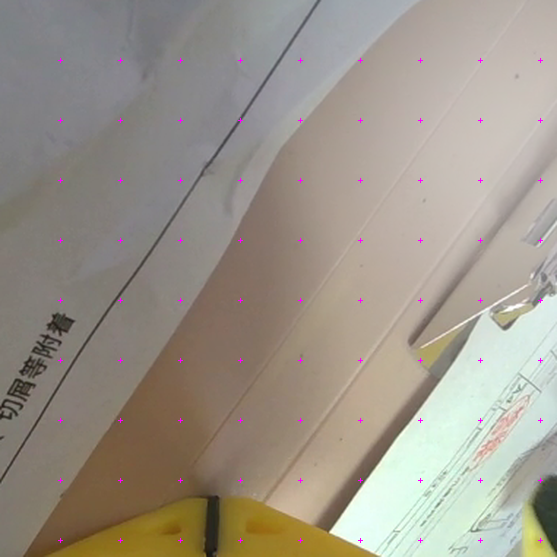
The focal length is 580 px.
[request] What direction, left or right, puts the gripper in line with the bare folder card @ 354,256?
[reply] I'm going with right.
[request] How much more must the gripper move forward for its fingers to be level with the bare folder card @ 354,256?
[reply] Roughly 8 mm ahead of the tips.
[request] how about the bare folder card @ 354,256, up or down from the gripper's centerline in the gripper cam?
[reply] Move the hand up.
